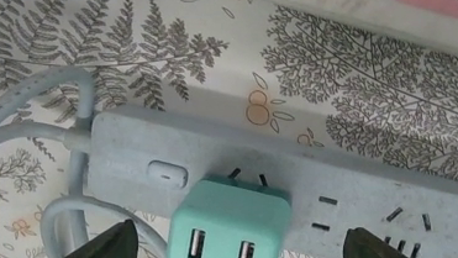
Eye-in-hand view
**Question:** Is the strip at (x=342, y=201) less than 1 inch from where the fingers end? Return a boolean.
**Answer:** False

